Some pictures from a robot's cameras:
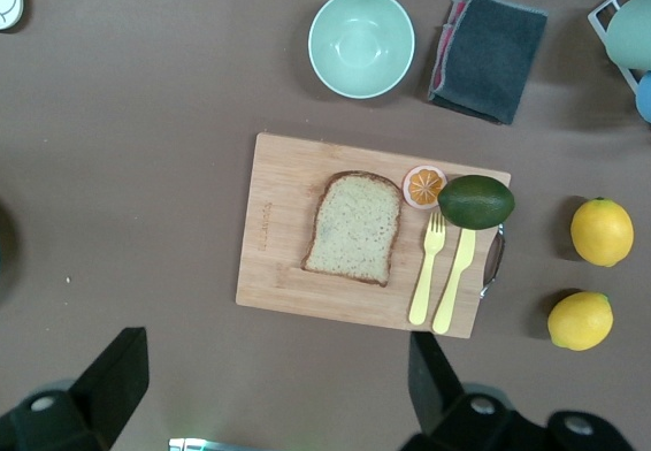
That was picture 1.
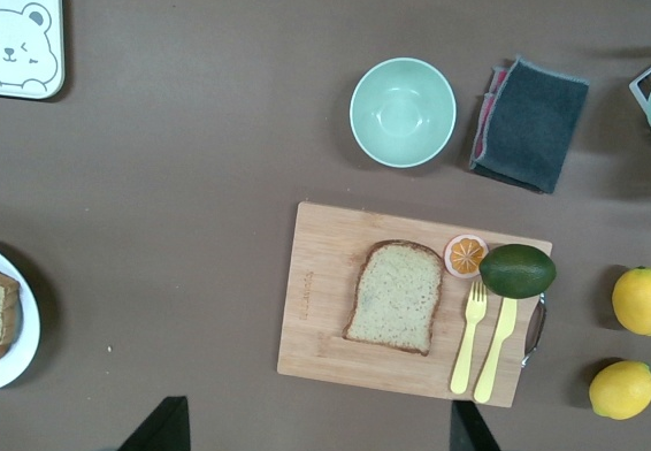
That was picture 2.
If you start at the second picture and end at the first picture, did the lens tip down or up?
down

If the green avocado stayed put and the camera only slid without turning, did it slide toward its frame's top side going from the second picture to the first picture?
no

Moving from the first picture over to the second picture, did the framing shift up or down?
up

